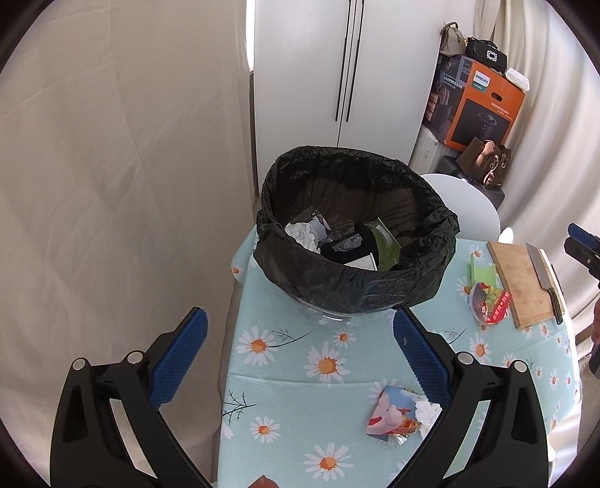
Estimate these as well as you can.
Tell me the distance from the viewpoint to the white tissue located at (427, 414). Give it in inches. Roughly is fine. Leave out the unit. 8
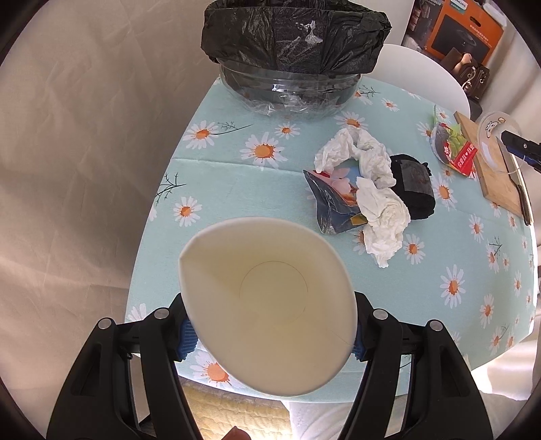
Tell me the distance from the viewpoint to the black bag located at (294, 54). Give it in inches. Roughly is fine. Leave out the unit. 7
